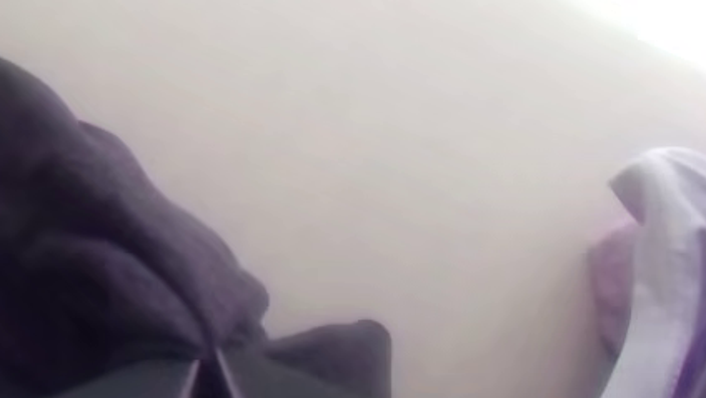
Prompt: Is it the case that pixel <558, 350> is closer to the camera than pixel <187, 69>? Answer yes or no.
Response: Yes.

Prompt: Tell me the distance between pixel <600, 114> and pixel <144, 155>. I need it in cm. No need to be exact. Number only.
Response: 24

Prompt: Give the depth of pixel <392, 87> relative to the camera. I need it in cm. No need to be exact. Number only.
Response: 29

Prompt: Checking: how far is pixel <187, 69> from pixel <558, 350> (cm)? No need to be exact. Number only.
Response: 22

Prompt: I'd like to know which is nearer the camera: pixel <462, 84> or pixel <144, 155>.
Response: pixel <144, 155>

